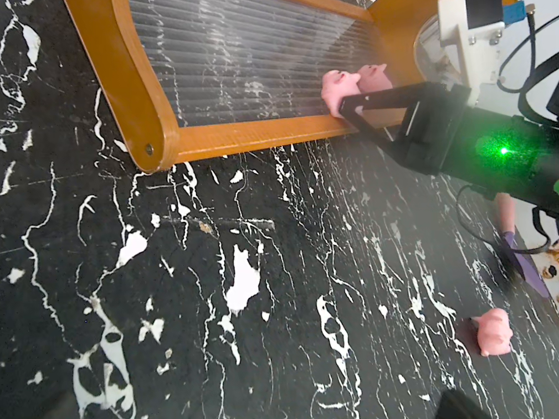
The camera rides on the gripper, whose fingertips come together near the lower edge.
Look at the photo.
(1) Tell me whether the pink pig at column 495, row 334 sits left of the fingers. Write 1 for yes and 0 for no.
Solution: 0
(2) Give the depth of the pink pig at column 495, row 334 relative to the camera.
Solution: It's about 38.7 cm away.
